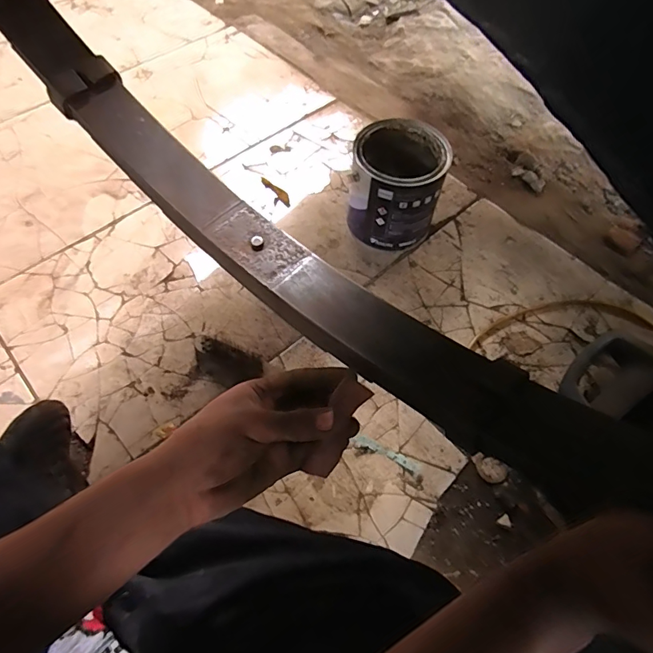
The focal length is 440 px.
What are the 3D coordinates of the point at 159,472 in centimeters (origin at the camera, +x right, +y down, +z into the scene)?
(-10.9, 9.5, 28.6)

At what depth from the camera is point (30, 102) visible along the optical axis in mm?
890

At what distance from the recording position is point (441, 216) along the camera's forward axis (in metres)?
0.789

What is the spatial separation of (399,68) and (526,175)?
1.292 feet

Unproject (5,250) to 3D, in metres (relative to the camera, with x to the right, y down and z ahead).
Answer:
(-0.531, -0.126, 0.725)

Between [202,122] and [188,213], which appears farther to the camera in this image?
[202,122]

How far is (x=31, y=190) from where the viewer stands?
785 millimetres

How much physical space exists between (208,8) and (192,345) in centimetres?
95.6

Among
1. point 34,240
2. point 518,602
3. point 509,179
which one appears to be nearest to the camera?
point 518,602

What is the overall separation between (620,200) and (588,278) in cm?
19.5

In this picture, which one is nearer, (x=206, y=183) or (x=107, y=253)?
(x=206, y=183)

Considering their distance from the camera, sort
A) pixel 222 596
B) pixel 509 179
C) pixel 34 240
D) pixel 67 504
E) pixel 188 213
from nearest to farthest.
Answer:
1. pixel 67 504
2. pixel 222 596
3. pixel 188 213
4. pixel 34 240
5. pixel 509 179

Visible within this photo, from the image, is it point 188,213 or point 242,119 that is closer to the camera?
point 188,213

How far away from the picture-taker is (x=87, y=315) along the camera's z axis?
2.238ft

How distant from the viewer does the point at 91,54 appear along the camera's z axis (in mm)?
469

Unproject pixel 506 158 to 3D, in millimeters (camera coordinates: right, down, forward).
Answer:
(350, -328, 853)

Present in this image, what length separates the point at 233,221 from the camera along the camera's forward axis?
1.515ft

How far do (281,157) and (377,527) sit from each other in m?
0.688

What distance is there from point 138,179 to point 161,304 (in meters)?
0.277

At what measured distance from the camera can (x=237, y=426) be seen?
29.3 centimetres

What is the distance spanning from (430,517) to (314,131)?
0.745 metres

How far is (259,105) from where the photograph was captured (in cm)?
93.0

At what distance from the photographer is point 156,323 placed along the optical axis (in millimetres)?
679
